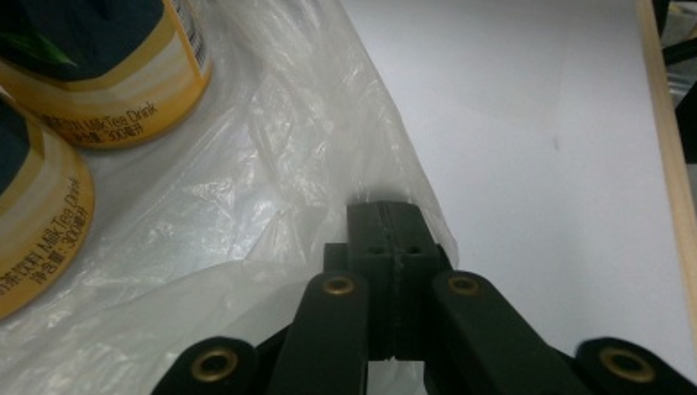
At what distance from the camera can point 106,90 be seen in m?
0.103

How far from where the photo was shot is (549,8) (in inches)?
6.82

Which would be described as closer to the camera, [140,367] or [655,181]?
[140,367]

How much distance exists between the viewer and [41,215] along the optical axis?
9.0 centimetres

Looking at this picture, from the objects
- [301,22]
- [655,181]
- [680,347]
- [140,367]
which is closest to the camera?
[140,367]

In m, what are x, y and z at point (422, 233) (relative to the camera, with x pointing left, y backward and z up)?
(-0.016, -0.086, -0.008)

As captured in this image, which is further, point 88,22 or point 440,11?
point 440,11

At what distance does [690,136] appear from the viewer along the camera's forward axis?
36.9 centimetres

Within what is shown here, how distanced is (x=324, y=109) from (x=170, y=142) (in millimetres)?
51

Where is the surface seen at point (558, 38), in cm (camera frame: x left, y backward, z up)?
(-8.8, -16.3, 6.7)

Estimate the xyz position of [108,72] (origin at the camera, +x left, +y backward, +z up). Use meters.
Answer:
(0.063, -0.100, 0.033)

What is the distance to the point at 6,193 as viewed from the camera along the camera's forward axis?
8.1 centimetres

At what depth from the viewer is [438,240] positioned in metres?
0.108

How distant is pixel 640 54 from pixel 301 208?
161 millimetres

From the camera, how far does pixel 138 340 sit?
8.1 centimetres

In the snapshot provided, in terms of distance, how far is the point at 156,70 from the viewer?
109mm

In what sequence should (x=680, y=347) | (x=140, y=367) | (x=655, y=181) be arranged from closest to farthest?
(x=140, y=367) < (x=680, y=347) < (x=655, y=181)

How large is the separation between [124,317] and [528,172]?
128 mm

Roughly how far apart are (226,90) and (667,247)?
149 millimetres

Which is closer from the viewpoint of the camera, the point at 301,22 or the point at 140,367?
the point at 140,367

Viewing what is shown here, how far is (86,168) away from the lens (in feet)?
0.370

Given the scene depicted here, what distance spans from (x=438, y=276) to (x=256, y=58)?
0.103 meters

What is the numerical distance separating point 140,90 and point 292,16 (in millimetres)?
69
